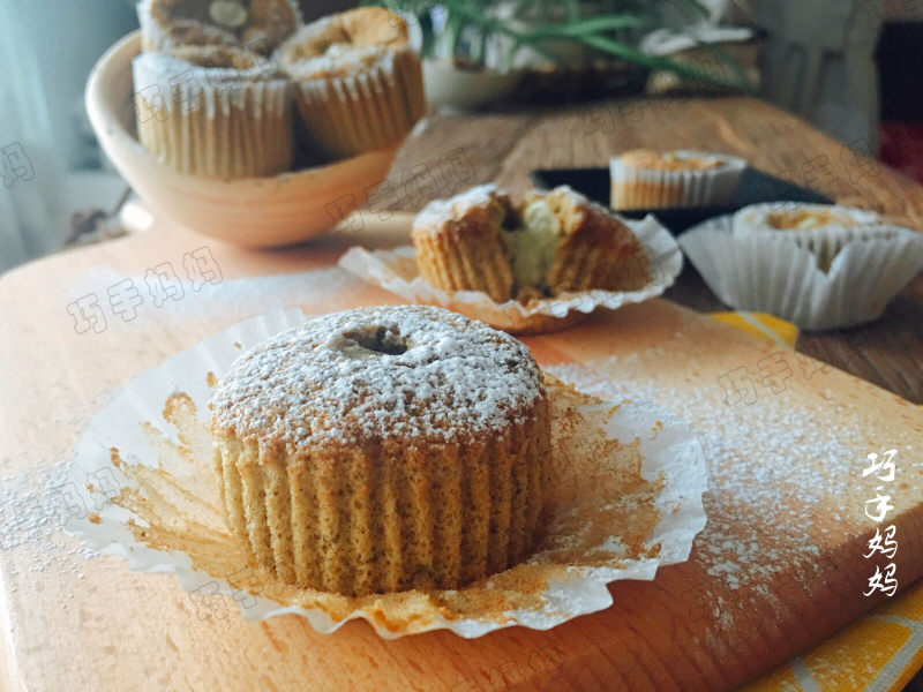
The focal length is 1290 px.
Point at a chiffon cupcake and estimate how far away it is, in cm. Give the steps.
Pixel: (384, 451)
Edges: (216, 460), (548, 442)
Size in the image = sqrt((548 - 216)^2 + (460 - 442)^2) = 332 px
Real size: about 6.9 cm
Depth = focal length * real size / size in the image = 1290 * 6.9 / 332 = 26.8 cm
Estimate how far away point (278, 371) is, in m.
0.28
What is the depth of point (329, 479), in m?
0.26
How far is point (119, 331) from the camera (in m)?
0.39
